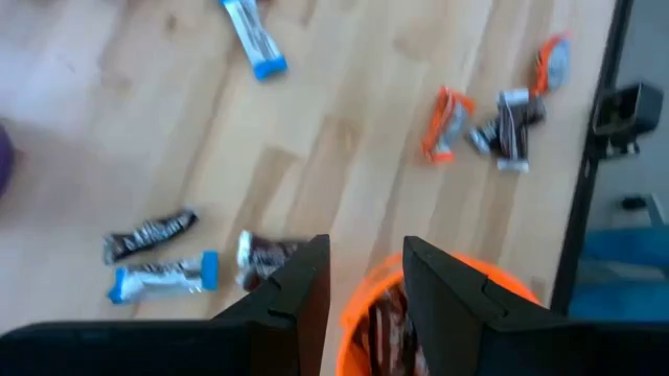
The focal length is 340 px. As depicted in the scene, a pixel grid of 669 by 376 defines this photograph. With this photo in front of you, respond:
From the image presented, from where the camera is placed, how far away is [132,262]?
29.8cm

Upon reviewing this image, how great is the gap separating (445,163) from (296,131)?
6.02 inches

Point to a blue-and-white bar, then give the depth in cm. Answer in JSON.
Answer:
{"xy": [166, 276], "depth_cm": 28.2}

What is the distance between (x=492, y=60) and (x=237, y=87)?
0.27m

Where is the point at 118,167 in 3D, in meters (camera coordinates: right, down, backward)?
(-0.202, -0.022, -0.309)

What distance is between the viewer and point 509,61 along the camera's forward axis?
0.36 meters

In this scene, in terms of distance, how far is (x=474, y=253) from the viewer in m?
0.33

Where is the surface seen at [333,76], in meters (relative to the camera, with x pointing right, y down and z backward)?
(-0.004, -0.115, -0.341)

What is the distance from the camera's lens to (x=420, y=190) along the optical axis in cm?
33.6

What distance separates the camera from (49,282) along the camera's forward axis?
0.958 feet

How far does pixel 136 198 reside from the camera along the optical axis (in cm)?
30.8

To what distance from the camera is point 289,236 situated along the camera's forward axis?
1.042 ft

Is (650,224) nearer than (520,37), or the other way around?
(520,37)

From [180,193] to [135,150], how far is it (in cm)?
5.8

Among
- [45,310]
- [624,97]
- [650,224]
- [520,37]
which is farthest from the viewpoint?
[650,224]

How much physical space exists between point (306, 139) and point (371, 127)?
66 mm

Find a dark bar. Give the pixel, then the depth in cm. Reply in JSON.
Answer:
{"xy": [150, 235], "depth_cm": 28.9}

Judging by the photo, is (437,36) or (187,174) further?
(437,36)

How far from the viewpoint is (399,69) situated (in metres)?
0.35
